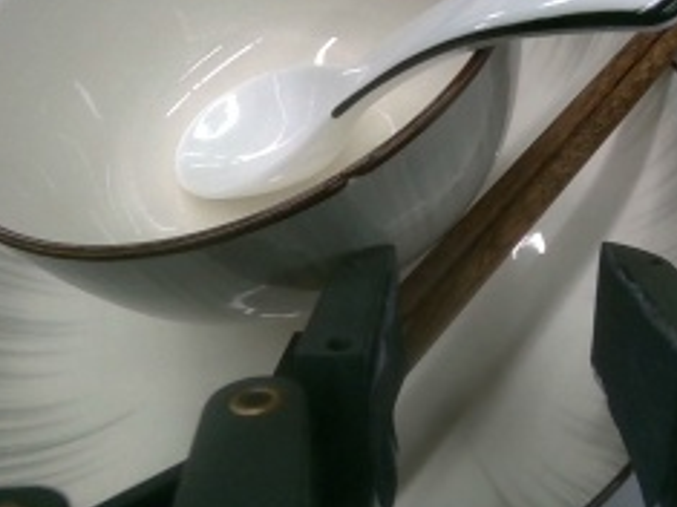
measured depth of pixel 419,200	10.5cm
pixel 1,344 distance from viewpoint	16.8cm
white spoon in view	YES
